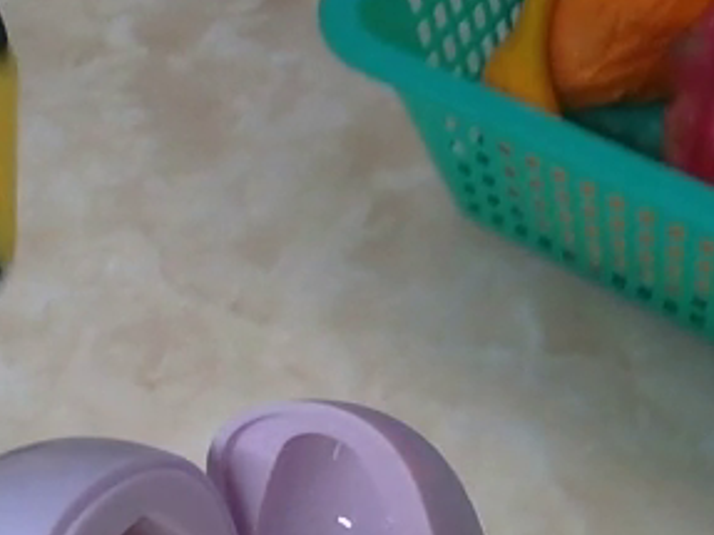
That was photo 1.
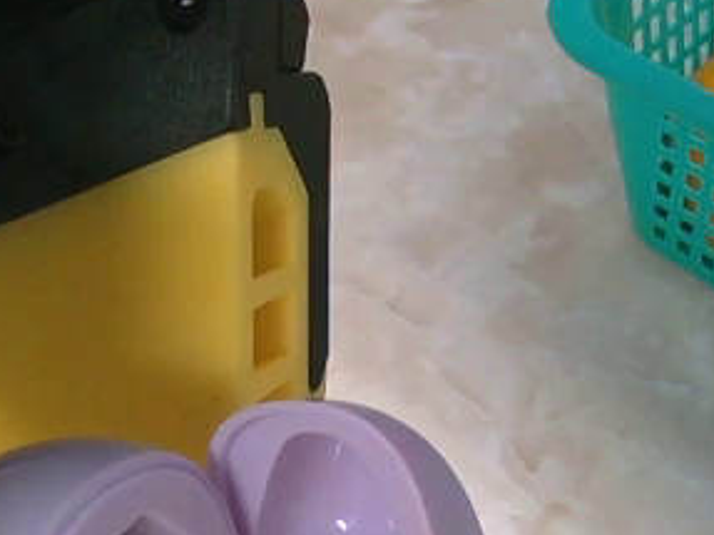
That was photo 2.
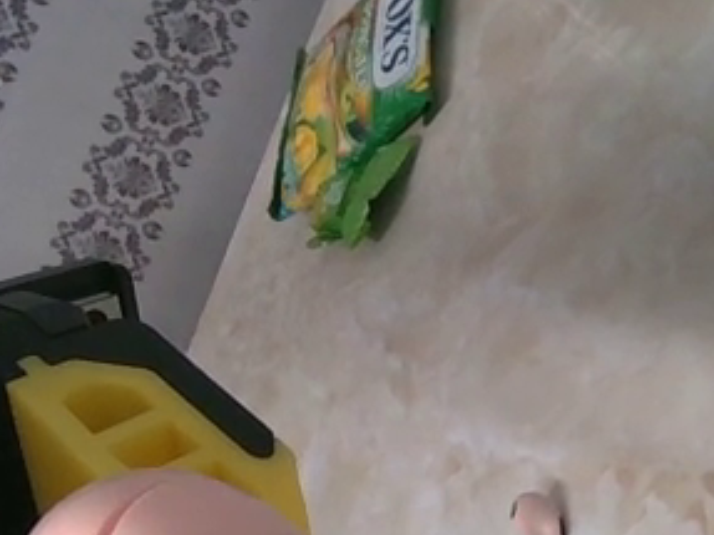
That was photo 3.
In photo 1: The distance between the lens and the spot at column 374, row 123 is 44.4 centimetres.
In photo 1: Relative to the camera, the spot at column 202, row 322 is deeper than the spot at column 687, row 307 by 5.5 centimetres.
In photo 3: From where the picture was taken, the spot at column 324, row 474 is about 47.3 centimetres away.
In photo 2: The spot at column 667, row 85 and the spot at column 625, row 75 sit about 1.3 centimetres from each other.
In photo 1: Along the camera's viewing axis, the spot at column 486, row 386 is 35.3 centimetres out.
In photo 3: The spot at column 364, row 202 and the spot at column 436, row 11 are 12.6 centimetres apart.
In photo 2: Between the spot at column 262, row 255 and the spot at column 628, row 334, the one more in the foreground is the spot at column 262, row 255.
